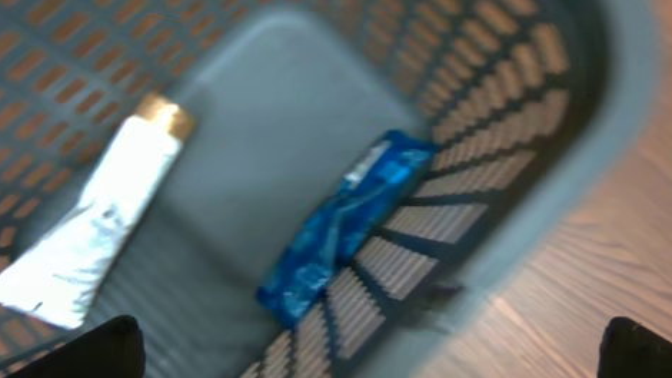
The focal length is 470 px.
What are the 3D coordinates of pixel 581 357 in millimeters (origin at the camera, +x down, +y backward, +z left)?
(164, -439, -239)

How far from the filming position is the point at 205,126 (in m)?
0.440

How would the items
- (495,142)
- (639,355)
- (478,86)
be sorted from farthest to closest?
(478,86) → (495,142) → (639,355)

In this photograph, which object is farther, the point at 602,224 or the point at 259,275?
the point at 602,224

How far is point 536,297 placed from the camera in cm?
44.7

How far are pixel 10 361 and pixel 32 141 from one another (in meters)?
0.159

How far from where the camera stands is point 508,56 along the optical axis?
267 millimetres

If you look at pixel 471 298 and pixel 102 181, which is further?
pixel 102 181

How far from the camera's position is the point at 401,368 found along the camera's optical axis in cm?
17.7

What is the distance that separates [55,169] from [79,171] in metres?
0.025

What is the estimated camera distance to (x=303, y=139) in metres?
0.439

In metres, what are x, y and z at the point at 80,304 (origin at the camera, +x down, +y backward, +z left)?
(0.098, -0.408, 0.216)

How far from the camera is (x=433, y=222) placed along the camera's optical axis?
268 mm

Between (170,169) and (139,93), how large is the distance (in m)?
0.072

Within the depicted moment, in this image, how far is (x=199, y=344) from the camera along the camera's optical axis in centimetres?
41.8

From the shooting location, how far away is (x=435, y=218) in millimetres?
274

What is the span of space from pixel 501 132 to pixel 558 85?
0.213 ft

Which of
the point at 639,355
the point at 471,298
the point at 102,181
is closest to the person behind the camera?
the point at 639,355

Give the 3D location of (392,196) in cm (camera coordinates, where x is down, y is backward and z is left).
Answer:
(0.7, -40.0, -4.9)

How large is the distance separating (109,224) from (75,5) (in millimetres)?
176

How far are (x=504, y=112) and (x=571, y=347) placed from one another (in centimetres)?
28.1

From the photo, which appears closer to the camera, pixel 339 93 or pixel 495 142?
pixel 495 142

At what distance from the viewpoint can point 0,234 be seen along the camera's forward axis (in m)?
0.398
